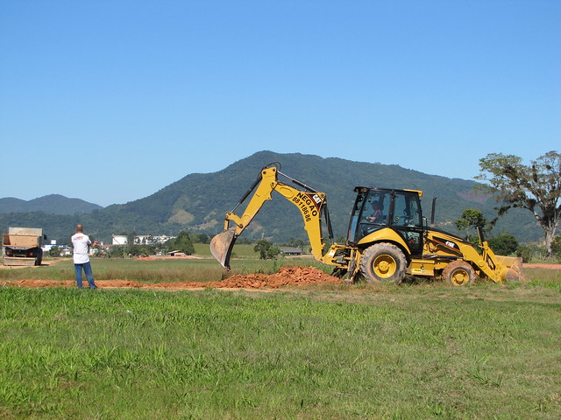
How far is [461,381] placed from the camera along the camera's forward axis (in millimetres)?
7660

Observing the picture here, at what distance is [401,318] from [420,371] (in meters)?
4.30

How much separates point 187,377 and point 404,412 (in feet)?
8.06

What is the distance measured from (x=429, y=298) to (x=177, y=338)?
8618 mm

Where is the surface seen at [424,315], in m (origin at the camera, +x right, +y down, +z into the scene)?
(2.80, 2.05, 12.85)

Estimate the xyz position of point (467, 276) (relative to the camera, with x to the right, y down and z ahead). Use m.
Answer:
(5.53, 1.96, 19.55)

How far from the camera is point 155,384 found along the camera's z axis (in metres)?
7.16

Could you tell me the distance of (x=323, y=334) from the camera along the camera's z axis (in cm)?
1019

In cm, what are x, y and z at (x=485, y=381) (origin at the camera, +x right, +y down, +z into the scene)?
(238, 200, 770)

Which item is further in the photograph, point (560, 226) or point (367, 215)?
point (560, 226)

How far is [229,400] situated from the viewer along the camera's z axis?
668 cm

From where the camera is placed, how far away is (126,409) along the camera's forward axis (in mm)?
6355

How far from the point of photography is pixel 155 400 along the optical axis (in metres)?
6.66

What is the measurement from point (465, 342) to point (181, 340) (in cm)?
426

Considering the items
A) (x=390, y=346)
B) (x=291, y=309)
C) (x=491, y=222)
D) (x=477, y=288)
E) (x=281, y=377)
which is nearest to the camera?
(x=281, y=377)

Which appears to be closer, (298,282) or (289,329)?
(289,329)

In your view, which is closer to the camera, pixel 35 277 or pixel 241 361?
pixel 241 361

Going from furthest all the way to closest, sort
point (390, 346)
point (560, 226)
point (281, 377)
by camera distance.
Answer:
1. point (560, 226)
2. point (390, 346)
3. point (281, 377)

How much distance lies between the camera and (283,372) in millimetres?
7758

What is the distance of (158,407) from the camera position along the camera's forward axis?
6461 mm

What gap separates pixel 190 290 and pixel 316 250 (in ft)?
15.8

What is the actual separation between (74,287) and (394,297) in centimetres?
808

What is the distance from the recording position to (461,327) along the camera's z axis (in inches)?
452
